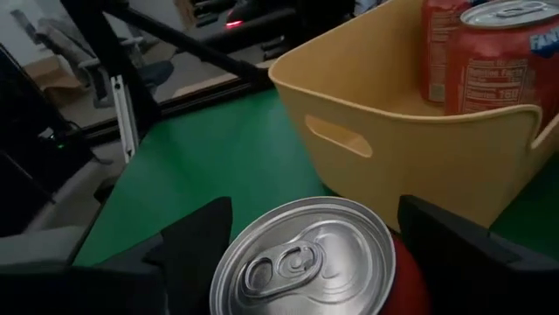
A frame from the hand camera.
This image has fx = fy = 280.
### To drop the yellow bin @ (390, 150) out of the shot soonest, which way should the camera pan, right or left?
Left.

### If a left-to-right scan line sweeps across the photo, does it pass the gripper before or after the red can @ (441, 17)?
Before.

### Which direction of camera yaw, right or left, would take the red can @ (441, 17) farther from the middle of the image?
Left.

